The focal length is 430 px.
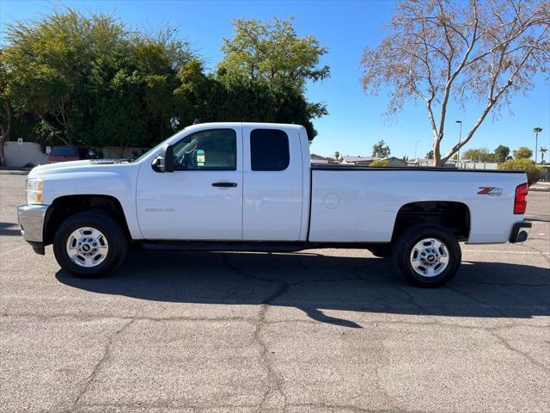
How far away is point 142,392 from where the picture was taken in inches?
122

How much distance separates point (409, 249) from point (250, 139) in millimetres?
2547

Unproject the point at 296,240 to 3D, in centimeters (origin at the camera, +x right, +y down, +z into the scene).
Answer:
(29, 45, 575)

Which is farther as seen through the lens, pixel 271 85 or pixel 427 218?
pixel 271 85

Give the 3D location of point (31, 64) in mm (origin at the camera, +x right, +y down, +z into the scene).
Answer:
(-16189, -9393, 28828)

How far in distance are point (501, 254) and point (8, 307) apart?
8.20 meters

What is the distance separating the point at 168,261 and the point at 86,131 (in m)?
25.3

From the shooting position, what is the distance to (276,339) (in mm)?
4055

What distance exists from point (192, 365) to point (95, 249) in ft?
9.12

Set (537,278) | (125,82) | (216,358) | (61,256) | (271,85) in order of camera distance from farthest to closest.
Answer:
(271,85) > (125,82) > (537,278) > (61,256) > (216,358)

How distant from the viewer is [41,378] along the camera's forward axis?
3.24 meters

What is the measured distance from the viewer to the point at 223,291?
5.38 meters

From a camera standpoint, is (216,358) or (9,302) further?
(9,302)

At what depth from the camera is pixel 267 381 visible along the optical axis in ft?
10.9

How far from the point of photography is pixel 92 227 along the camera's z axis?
555 centimetres

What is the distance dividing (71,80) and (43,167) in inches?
1038

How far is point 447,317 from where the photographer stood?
483cm

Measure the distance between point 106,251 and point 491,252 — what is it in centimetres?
713

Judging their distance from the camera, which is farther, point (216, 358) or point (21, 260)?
point (21, 260)

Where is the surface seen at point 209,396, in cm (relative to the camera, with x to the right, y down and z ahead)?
(-47, 135, 309)

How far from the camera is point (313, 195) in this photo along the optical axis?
5.59m

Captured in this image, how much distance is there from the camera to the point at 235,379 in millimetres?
3320

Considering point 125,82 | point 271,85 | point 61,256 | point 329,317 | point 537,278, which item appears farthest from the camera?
point 271,85
